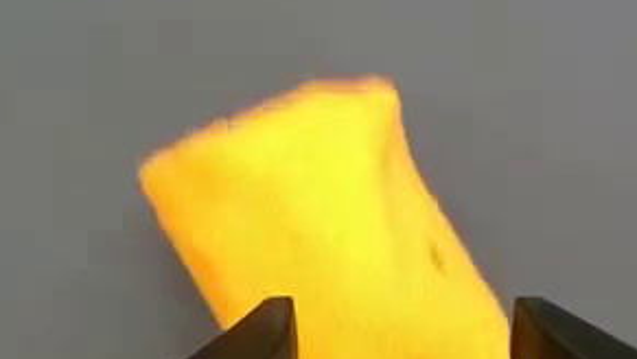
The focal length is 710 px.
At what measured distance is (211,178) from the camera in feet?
0.483

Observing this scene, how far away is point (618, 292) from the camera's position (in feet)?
0.602

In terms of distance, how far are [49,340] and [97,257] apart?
0.072ft

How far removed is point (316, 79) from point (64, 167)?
2.59 inches

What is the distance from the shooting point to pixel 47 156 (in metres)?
0.173

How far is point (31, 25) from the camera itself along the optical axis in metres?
0.178

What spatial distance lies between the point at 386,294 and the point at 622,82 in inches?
3.92

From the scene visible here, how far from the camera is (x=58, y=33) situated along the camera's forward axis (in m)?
0.179

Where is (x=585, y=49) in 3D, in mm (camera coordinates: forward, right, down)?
(196, 74, -36)

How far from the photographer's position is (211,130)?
17.8cm

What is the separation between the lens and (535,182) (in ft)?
0.614

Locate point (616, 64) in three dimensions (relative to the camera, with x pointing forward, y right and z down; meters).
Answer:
(0.196, 0.083, -0.032)

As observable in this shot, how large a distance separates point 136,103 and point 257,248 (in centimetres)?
5.6

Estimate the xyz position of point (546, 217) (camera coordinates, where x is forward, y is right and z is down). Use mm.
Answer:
(186, 60, 10)

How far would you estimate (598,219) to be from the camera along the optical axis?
18.7cm

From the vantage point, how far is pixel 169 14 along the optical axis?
18.3cm

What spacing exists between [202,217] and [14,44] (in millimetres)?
71
